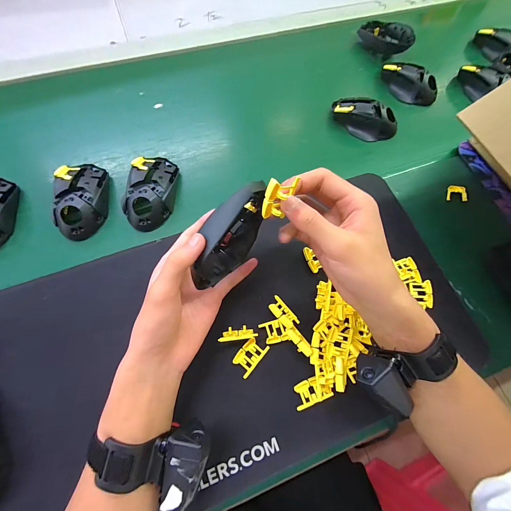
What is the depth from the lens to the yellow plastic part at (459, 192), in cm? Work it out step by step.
Edge pixels: (446, 193), (467, 193)
True size across the view ≈ 3.3 cm
Size in pixels = 467 − 446 = 21 px
Focal length ≈ 260 px
Depth = focal length × true size / size in pixels = 260 × 3.3 / 21 = 40.9 cm
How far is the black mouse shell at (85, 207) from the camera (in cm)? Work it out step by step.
Edge pixels: (81, 165), (81, 241)
True size across the view ≈ 10.7 cm
Size in pixels = 241 − 165 = 76 px
Depth = focal length × true size / size in pixels = 260 × 10.7 / 76 = 36.6 cm
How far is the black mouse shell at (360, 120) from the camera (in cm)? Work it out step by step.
Edge pixels: (332, 119), (395, 119)
True size across the view ≈ 11.0 cm
Size in pixels = 395 − 332 = 63 px
Depth = focal length × true size / size in pixels = 260 × 11.0 / 63 = 45.4 cm
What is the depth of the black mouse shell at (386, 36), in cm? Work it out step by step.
Edge pixels: (357, 34), (415, 40)
True size across the view ≈ 11.8 cm
Size in pixels = √((415 − 357)² + (40 − 34)²) = 58 px
Depth = focal length × true size / size in pixels = 260 × 11.8 / 58 = 52.9 cm
